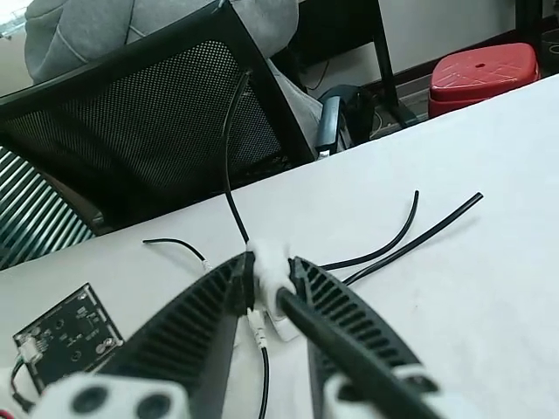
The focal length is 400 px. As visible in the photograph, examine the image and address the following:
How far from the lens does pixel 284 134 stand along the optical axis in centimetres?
60.4

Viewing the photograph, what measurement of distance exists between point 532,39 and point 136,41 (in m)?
1.47

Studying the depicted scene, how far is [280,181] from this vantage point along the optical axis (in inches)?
17.70

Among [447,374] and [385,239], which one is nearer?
[447,374]

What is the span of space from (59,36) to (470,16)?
4.949 feet

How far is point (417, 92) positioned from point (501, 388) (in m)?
1.61

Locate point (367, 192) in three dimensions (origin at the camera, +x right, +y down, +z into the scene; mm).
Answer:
(87, -11, 375)

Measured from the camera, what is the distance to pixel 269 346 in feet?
0.95

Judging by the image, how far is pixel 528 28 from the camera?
138.0 centimetres

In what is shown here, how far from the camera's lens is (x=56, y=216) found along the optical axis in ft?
3.34

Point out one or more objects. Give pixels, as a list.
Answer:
- green circuit board (65, 335)

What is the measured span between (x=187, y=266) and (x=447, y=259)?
240mm

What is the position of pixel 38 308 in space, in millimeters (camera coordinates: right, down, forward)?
(-263, 116, 443)

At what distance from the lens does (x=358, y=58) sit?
1.59 metres

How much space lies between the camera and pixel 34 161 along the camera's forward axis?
63.8 centimetres

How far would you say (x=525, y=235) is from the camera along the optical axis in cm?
27.6

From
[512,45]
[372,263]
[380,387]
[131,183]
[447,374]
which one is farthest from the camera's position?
[512,45]

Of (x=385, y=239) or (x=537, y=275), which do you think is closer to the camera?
(x=537, y=275)
